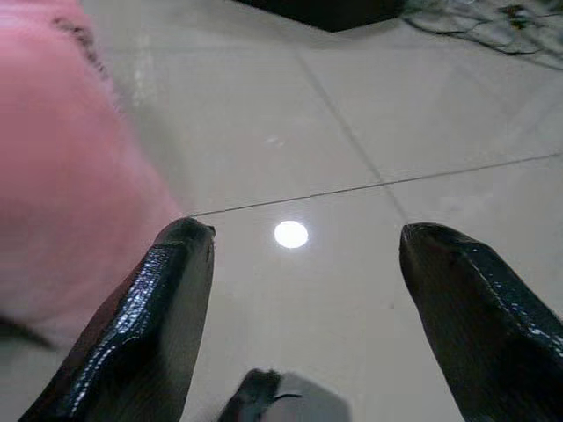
From the camera, how far is the surface at column 469, row 169 (cm)?
Answer:
79.5
Relative to the camera, is the surface at column 310, row 189 farther off than the surface at column 105, row 139?
Answer:
yes
If you measured straight from the surface at column 423, row 145 to the surface at column 528, row 298 with a ruler, what would you get (cm)?
Answer:
81.6
